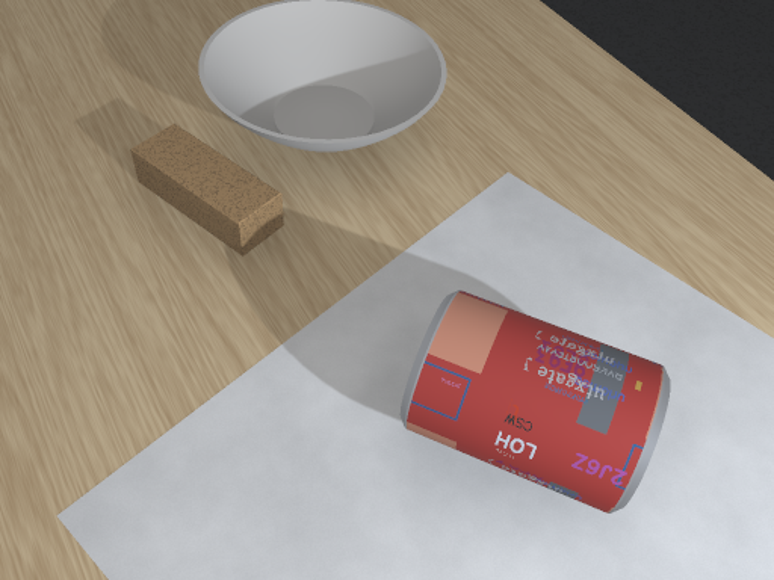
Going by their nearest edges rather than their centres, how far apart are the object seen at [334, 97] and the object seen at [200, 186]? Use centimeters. Approx. 2 centimeters.
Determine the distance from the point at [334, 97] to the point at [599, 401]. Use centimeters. Approx. 32 centimeters.
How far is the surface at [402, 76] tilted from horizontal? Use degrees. Approx. 43°.
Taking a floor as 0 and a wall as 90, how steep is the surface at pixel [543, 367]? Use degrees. Approx. 11°.
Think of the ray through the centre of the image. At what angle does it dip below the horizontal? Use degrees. Approx. 51°.
